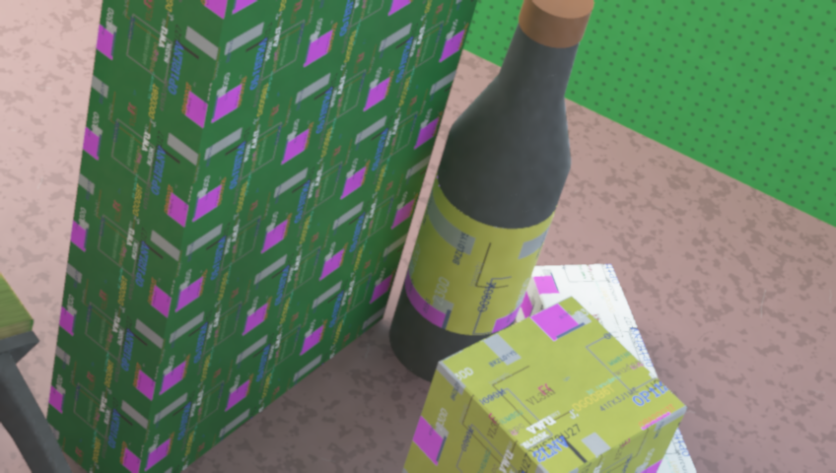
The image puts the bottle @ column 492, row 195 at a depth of 940 mm.
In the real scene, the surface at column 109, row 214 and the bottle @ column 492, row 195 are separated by 192 mm, point to point.
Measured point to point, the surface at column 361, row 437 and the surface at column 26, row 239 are 203 mm apart.
